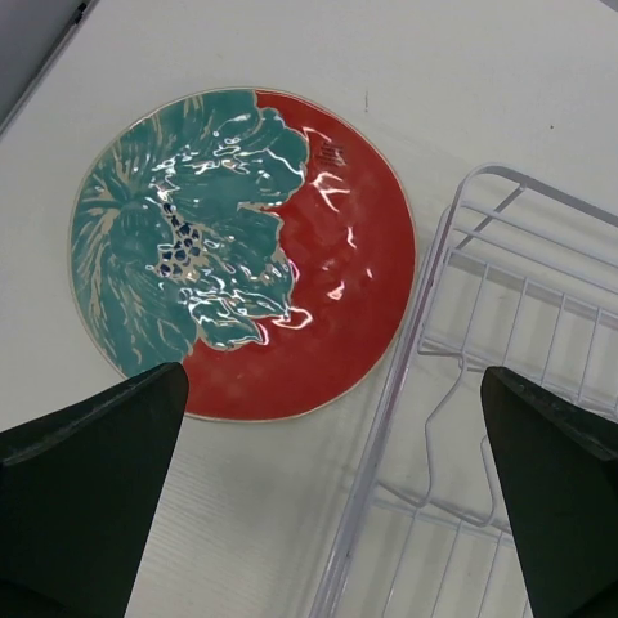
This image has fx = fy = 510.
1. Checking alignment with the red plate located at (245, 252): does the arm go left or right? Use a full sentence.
In the photo, the red plate located at (245, 252) is found to the left of the gripper.
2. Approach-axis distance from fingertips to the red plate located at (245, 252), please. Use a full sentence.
Only counting the approach direction, the red plate located at (245, 252) is forward of the fingertip plane by 15.8 cm.
